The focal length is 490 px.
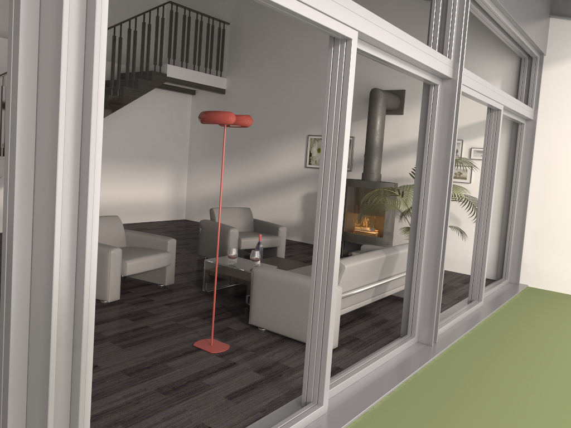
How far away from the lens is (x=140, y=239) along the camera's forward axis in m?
5.44

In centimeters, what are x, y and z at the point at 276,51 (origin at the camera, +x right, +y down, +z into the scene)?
(-16, -266, 918)

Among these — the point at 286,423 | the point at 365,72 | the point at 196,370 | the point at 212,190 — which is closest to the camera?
the point at 286,423

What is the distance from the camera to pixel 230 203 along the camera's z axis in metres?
9.97

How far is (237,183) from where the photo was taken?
9.83 m

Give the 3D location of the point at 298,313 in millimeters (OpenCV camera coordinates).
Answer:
(100, 950, 3956)

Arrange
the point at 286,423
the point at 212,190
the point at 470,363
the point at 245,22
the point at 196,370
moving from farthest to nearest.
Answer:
the point at 212,190
the point at 245,22
the point at 470,363
the point at 196,370
the point at 286,423

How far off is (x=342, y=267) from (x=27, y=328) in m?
2.68

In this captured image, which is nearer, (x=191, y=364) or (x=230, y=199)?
(x=191, y=364)

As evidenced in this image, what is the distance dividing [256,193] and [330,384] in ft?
21.5

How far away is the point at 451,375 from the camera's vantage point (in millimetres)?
3593

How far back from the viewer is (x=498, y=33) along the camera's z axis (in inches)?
215

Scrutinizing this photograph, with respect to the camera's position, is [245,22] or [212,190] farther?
[212,190]

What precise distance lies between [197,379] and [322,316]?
1018 mm

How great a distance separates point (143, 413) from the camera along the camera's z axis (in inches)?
110

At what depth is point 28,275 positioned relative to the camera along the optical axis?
150 cm

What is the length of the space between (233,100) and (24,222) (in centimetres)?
861

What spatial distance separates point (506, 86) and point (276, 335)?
488 cm

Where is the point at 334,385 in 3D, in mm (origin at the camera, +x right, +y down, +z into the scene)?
(313, 1209, 3133)

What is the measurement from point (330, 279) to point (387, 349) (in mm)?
1337

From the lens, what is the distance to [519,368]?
3.83m

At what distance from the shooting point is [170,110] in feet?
33.4

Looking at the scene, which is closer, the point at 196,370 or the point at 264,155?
the point at 196,370
